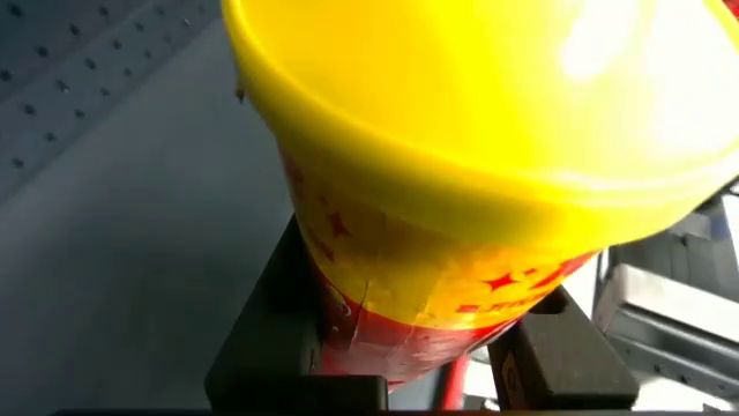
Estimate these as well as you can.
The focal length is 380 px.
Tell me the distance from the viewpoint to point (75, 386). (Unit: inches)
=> roughly 7.5 in
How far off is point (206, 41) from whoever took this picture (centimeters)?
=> roughly 34.3 cm
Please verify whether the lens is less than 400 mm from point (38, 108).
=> yes
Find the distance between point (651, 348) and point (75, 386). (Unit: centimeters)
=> roughly 50.7 cm
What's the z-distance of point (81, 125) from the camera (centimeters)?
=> roughly 26.2 cm
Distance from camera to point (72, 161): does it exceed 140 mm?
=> yes
